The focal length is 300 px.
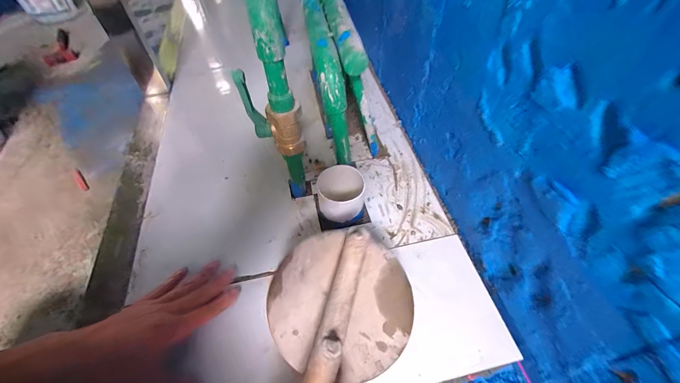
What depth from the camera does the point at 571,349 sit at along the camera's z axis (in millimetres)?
299

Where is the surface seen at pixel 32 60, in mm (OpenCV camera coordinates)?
(-1421, -606, 1386)

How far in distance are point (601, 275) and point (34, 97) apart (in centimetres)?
180.0

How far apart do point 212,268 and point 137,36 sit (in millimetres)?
1139

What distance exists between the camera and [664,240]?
0.660 ft

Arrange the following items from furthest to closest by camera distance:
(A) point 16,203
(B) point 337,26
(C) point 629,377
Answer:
(A) point 16,203
(B) point 337,26
(C) point 629,377

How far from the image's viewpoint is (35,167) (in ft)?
3.056

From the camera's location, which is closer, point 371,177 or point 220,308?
point 220,308

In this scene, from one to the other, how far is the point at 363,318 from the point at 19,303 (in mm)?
836

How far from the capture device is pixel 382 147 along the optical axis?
602 mm

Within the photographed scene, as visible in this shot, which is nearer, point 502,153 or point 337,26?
point 502,153

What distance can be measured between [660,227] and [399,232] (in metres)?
0.310

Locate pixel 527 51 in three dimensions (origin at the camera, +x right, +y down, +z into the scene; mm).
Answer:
(179, -133, 286)

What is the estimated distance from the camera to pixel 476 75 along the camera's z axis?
36.9 centimetres

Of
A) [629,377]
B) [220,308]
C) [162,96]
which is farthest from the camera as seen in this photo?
[162,96]

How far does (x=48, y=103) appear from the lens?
1191 mm

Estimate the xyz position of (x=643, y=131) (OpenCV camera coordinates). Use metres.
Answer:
(0.203, -0.040, 0.201)

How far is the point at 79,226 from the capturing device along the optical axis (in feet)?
2.629

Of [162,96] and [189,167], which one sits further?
[162,96]

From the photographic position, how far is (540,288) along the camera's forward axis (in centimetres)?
33.2

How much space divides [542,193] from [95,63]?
1669 mm

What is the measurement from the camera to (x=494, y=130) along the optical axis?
13.89 inches

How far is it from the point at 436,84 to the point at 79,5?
207.9cm
